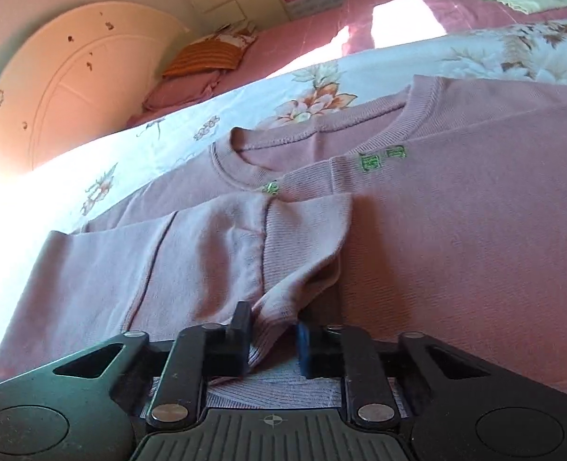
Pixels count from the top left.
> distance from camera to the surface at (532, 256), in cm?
approx. 13.5 cm
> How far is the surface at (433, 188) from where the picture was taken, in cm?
approx. 18.7 cm
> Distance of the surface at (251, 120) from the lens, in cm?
approx. 34.2 cm
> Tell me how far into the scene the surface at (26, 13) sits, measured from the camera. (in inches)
approx. 37.7 in
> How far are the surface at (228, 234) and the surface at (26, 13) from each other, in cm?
approx. 156.5 cm
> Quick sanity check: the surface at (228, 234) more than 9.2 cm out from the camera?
yes
